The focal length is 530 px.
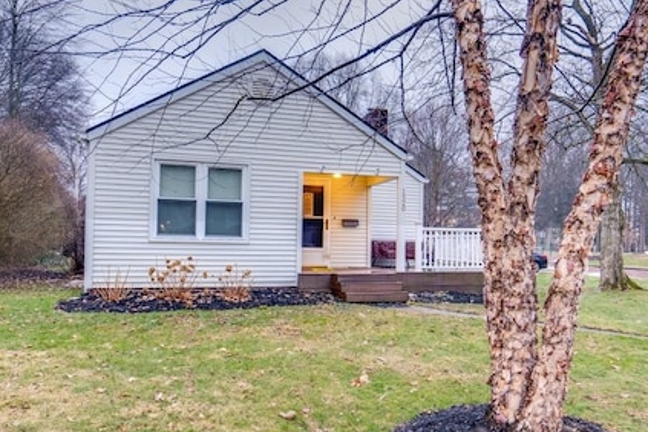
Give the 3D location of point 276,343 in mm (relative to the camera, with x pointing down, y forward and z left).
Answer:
(1596, 6737, 592)

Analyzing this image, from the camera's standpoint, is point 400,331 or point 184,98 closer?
point 400,331

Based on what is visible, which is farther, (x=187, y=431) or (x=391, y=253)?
(x=391, y=253)

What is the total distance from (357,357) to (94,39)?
14.6ft

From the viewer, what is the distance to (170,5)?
10.4 feet

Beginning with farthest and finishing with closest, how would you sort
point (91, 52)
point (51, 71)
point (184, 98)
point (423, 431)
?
point (51, 71)
point (184, 98)
point (423, 431)
point (91, 52)

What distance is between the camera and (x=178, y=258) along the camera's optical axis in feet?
34.7

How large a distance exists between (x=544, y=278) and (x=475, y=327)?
10.3 metres

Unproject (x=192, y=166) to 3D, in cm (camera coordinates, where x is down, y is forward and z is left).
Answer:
(-100, 1052, 262)

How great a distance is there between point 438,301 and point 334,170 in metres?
3.50

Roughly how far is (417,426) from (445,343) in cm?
303

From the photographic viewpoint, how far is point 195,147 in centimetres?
1041

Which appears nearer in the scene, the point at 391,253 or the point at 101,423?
the point at 101,423

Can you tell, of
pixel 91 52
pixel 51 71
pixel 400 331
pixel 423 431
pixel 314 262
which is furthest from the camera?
pixel 51 71

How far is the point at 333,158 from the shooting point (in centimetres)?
1142

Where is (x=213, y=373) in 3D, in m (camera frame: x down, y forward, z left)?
(1.59, 5.50, 1.12)

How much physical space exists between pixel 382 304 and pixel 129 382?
5992mm

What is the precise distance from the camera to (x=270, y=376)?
5425mm

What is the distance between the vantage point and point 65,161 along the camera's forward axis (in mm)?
20484

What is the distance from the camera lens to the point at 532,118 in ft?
11.2

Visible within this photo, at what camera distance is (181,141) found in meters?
10.4

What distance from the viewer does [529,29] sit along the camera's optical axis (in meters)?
3.46

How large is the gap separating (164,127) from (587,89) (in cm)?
980
